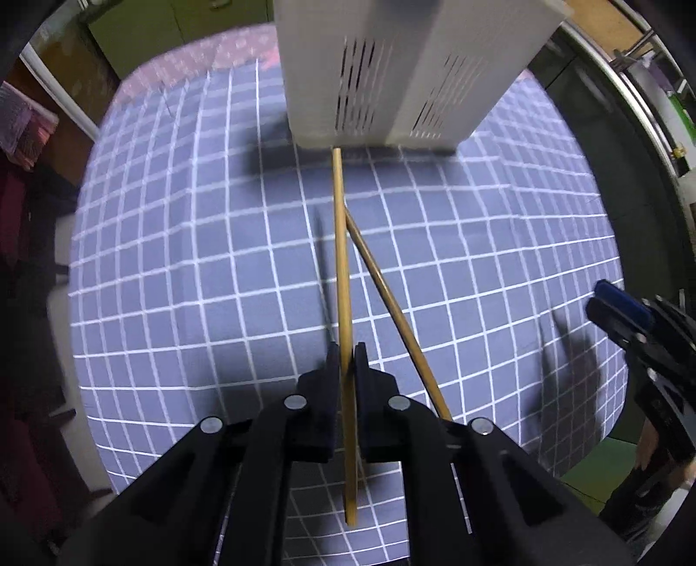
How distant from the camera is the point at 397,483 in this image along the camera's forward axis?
0.494ft

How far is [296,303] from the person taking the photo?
0.534 feet

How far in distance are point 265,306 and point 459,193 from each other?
16.2 centimetres

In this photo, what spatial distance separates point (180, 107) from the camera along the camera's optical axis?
17.7 centimetres

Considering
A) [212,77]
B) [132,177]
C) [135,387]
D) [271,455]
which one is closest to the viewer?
[271,455]

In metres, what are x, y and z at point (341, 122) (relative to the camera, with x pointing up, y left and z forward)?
(0.106, 0.002, 0.150)

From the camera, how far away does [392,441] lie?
0.222ft

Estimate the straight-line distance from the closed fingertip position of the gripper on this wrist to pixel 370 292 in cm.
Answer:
5.1

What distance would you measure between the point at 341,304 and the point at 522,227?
0.563 feet

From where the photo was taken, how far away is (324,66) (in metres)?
0.101

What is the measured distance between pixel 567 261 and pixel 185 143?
359 millimetres

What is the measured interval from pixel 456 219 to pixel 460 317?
7.1 cm

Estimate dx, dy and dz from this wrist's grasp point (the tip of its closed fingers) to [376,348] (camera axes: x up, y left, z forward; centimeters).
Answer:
(-0.4, -2.0, 3.2)

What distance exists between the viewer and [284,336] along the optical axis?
15.9 centimetres

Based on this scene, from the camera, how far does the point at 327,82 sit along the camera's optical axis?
4.45 inches

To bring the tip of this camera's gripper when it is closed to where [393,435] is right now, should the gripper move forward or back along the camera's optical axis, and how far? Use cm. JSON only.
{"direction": "back", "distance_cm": 6.1}

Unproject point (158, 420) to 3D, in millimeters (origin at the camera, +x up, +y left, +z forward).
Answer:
(-97, 135, 141)

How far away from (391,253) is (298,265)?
0.061m

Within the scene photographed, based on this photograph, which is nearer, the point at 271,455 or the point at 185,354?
the point at 271,455

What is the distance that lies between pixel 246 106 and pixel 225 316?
6.91 inches

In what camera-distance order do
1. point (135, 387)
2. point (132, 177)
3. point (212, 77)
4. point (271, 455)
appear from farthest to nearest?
point (212, 77) → point (132, 177) → point (135, 387) → point (271, 455)

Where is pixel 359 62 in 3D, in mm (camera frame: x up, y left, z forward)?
(112, -7, 99)

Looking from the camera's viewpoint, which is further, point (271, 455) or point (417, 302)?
point (417, 302)

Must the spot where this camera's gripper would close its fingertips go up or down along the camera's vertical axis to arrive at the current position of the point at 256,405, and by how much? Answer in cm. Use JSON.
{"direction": "down", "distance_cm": 4.1}

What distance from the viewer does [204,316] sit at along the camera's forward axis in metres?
0.156

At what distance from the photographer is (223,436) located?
0.208 feet
